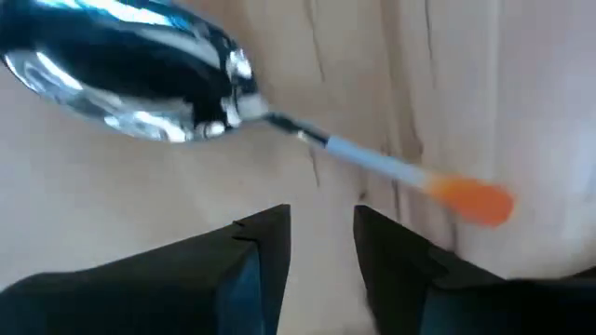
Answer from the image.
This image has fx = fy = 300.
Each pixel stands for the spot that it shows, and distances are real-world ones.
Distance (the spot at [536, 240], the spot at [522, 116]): 0.09 m.
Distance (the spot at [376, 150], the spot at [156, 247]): 0.11 m.
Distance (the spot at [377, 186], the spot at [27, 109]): 0.14 m.
